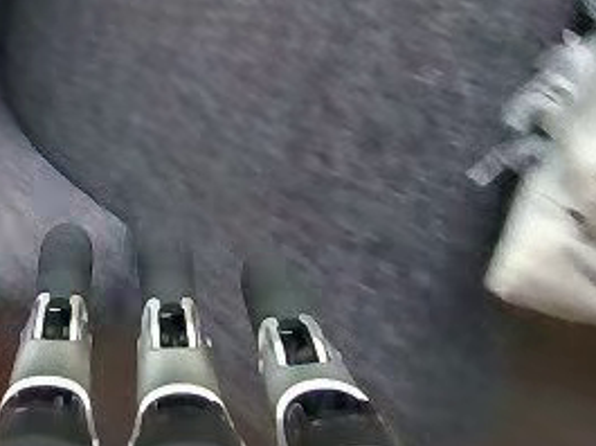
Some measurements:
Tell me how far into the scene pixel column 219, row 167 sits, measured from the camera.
0.459 m
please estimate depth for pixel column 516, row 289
0.372 m
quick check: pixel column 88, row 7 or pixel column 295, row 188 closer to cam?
pixel column 295, row 188
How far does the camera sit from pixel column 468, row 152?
0.390 m
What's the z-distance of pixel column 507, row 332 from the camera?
0.411 m
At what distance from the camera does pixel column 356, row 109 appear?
0.405 m
